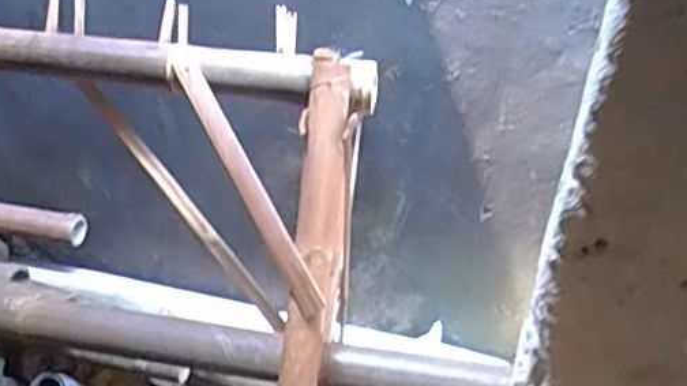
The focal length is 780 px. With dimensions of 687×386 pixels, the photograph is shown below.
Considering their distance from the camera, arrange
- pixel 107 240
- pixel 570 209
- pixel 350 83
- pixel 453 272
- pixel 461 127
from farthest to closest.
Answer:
1. pixel 107 240
2. pixel 453 272
3. pixel 461 127
4. pixel 350 83
5. pixel 570 209

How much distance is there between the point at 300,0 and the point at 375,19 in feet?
0.417

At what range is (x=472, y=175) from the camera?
4.541 ft

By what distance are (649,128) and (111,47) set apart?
2.721 ft

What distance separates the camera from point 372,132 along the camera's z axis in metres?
1.361

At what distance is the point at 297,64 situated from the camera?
106.9 cm

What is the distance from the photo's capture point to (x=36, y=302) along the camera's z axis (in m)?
1.181

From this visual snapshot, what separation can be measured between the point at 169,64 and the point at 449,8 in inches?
17.07

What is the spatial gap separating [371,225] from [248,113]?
1.062 feet

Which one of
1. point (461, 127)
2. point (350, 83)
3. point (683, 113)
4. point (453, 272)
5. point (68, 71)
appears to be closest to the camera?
point (683, 113)

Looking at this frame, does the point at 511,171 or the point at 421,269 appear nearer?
the point at 511,171

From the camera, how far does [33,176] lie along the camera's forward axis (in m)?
1.706

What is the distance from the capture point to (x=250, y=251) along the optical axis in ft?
5.405

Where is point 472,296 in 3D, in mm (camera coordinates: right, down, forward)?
(247, 199, 1551)

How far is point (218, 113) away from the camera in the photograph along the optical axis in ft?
3.470

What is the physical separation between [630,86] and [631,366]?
230mm

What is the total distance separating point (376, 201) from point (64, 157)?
27.45 inches

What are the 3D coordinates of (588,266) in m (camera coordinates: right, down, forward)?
(0.165, 0.049, 0.553)

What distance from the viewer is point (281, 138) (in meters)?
1.424

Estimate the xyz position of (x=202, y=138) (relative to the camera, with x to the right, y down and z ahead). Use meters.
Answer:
(-0.274, -0.106, 1.491)

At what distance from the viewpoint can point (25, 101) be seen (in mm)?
1580

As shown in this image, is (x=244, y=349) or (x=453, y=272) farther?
(x=453, y=272)

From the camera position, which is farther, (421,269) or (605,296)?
(421,269)
